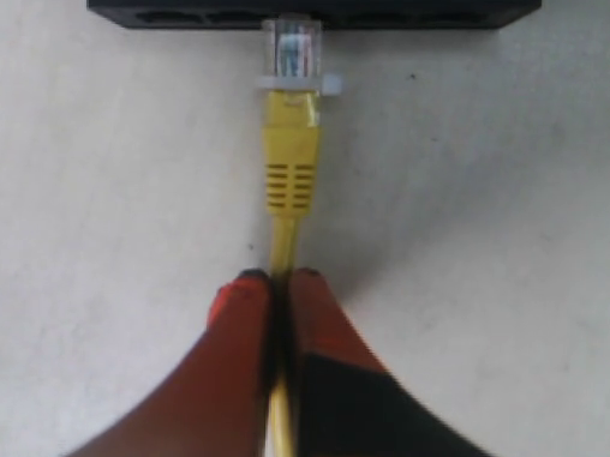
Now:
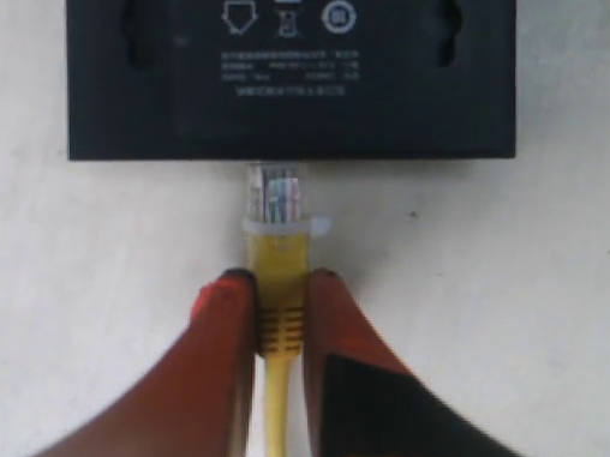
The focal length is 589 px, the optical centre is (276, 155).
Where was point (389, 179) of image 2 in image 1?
[401, 47]
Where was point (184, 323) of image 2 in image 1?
[178, 177]
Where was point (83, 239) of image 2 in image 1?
[83, 82]
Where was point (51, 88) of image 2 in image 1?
out of view
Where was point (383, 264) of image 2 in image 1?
[386, 135]
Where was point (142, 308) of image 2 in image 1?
[137, 158]
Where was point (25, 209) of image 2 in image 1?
[28, 46]
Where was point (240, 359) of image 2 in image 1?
on the gripper
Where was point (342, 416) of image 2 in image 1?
on the gripper
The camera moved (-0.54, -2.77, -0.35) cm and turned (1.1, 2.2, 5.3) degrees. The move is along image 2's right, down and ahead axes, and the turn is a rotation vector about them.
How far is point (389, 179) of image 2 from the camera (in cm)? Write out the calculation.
In image 1: (401, 47)
Lens distortion: small
With the camera's turn undone = (401, 47) rotated by (-1.1, -2.2, -5.3) degrees = (367, 49)
Shift in y = 49 - 179 = -130 px
Pixels from centre = 49 - 155 = -106 px
Depth = (focal length * move down - pixels from centre * move ahead) / shift = (589 * (-2.77) - (-106) * (-0.35)) / (-130) = (-1631.53 - 37.1) / (-130) = -1668.63 / (-130) = 12.8 cm
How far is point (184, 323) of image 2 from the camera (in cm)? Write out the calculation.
In image 1: (178, 177)
Lens distortion: small
With the camera's turn undone = (178, 177) rotated by (-1.1, -2.2, -5.3) degrees = (158, 199)
Shift in y = 199 - 323 = -124 px
Pixels from centre = 199 - 155 = 44 px
Depth = (focal length * move down - pixels from centre * move ahead) / shift = (589 * (-2.77) - 44 * (-0.35)) / (-124) = (-1631.53 - (-15.4)) / (-124) = -1616.13 / (-124) = 13.0 cm
